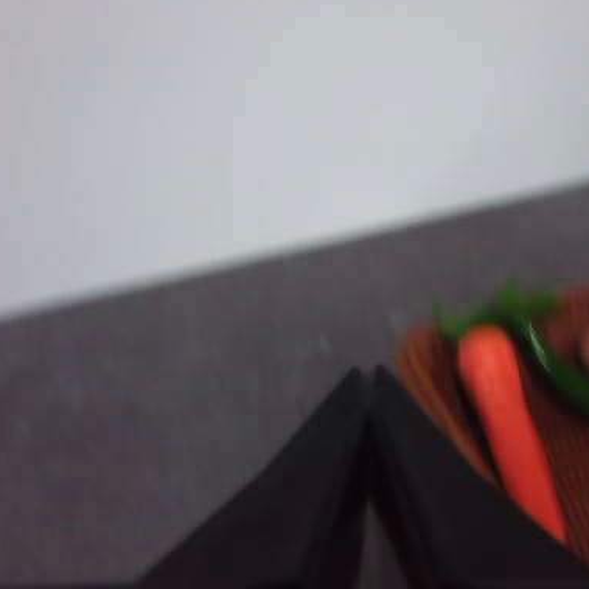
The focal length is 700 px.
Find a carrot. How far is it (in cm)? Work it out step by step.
Location: (490, 375)
Edge pixels: (489, 443), (536, 429)
Span in pixels = √((536 − 489)² + (443 − 429)²) = 49 px
Real span ≈ 2.9 cm
Distance = focal length × real span ÷ span in pixels = 700 × 2.9 ÷ 49 = 41.4 cm
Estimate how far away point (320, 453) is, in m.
0.091
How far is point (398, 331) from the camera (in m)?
0.604
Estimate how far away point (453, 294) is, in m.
0.643
